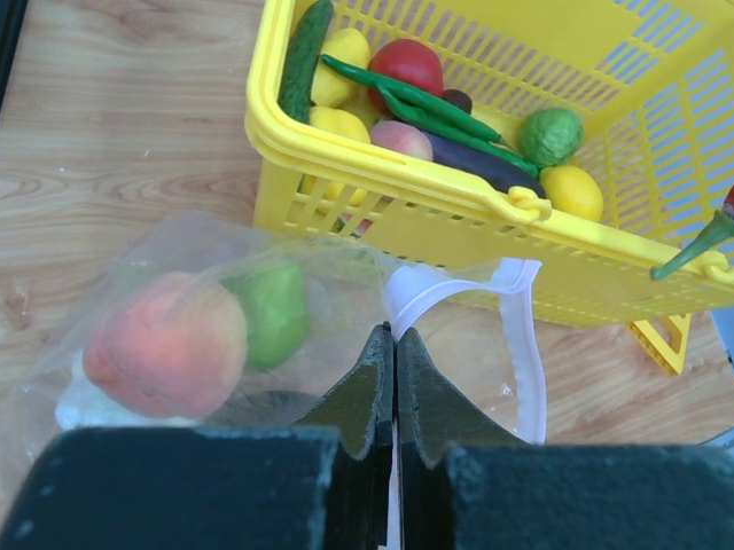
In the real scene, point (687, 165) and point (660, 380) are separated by 26.7 cm, point to point.
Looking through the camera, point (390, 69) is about 48.5 cm away.
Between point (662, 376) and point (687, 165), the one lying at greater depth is point (662, 376).
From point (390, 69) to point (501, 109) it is 18.1 cm.
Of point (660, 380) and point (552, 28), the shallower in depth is point (552, 28).
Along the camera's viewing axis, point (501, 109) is 59.8 cm out.
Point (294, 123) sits 22.1 cm from the camera.
